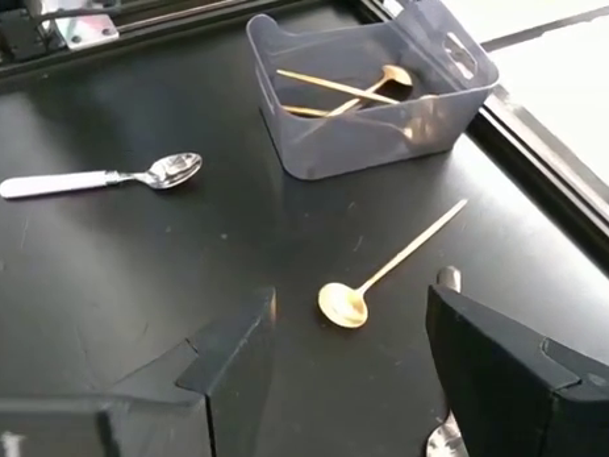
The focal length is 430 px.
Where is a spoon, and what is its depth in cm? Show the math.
Position in the image: (172, 169)
Endpoints: (2, 196), (199, 167)
Apparent span = sqrt((199 - 2)^2 + (196 - 167)^2) = 199 px
Actual span ≈ 16.1 cm
Distance = focal length * actual span / apparent span = 430 * 16.1 / 199 = 34.8 cm
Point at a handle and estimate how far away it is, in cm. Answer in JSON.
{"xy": [26, 186], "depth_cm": 35.2}
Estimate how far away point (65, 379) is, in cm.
28.2
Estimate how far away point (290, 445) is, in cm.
27.4
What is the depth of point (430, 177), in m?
0.400
